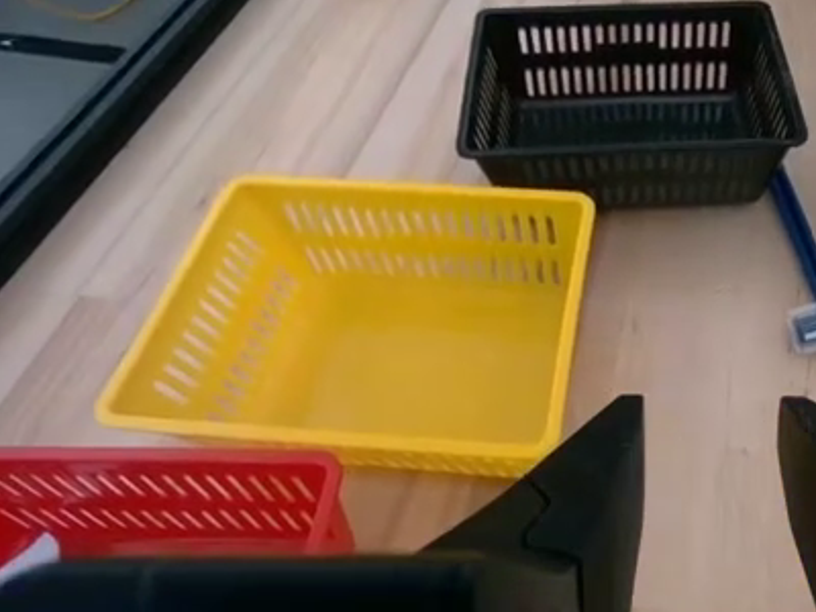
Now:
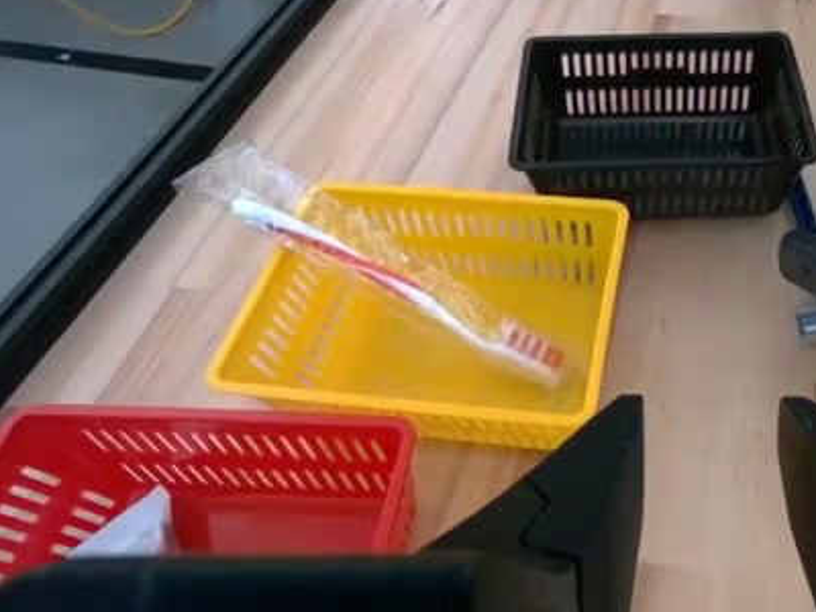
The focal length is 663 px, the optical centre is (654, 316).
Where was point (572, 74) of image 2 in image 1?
[531, 51]
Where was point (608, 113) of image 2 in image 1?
[572, 93]
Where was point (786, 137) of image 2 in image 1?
[768, 118]
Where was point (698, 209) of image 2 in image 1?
[673, 198]
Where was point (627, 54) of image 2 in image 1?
[591, 27]
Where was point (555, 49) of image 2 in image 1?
[511, 24]
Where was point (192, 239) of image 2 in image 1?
[104, 241]
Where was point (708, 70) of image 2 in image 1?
[681, 44]
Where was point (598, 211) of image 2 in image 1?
[560, 204]
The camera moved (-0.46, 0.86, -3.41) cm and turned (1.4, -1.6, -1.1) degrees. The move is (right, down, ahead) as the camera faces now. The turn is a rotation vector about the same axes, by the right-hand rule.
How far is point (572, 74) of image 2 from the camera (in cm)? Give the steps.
In image 1: (531, 51)
Lens distortion: small
Corrected for the turn = (531, 51) rotated by (-1.4, 1.6, 1.1) degrees = (556, 69)
Parallax in x = 556 - 572 = -16 px
Pixels from centre = 556 - 654 = -98 px
Depth = (focal length * move right - pixels from centre * move ahead) / parallax = (663 * (-0.46) - (-98) * (-3.41)) / (-16) = (-304.98 - 334.18) / (-16) = -639.16 / (-16) = 39.9 cm
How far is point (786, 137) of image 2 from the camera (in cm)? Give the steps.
In image 1: (768, 118)
Lens distortion: small
Corrected for the turn = (768, 118) rotated by (-1.4, 1.6, 1.1) degrees = (790, 137)
Parallax in x = 790 - 786 = 4 px, too small to triangulate
Estimated depth ≈ 36.8 cm
